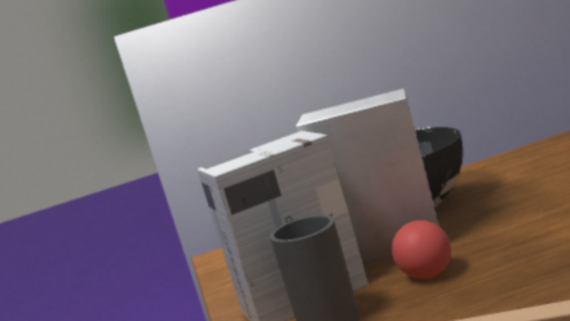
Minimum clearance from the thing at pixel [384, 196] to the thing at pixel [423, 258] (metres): 0.04
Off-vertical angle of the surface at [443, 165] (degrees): 11
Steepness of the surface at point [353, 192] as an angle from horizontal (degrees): 90
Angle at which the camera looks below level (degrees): 12
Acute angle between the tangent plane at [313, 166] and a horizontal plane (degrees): 90
